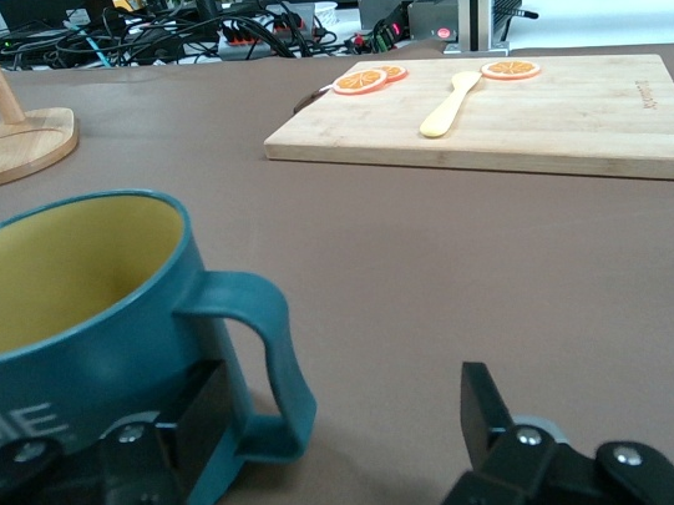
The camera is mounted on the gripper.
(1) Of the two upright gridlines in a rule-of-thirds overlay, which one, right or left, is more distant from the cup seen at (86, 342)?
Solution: right
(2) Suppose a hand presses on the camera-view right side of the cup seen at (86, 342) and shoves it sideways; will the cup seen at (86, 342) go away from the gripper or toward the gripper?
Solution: away from the gripper
